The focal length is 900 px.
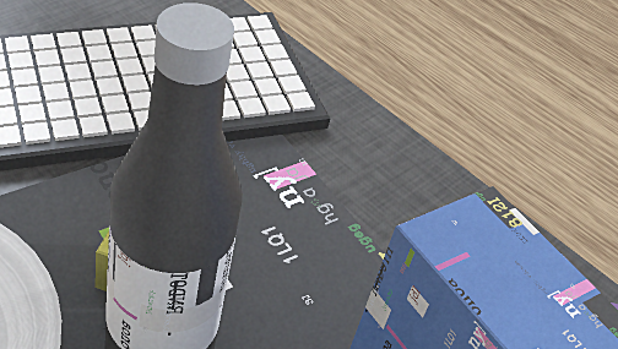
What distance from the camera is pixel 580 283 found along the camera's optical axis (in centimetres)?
38.3

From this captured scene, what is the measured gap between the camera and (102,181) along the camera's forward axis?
1.922 ft

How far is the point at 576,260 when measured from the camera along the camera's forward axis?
61.6 centimetres

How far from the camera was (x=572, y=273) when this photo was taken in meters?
0.39

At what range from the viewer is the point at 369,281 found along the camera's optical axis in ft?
1.87

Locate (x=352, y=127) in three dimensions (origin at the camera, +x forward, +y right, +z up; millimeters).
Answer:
(669, 32, 35)

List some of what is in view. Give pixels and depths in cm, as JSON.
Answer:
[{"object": "keyboard", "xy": [16, 102], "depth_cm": 60.5}, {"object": "box", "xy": [481, 332], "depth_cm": 36.2}, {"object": "bottle", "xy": [173, 216], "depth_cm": 38.1}]

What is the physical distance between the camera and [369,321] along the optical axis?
0.43 metres

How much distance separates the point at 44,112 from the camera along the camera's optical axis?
0.60 metres

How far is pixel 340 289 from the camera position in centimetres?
56.0
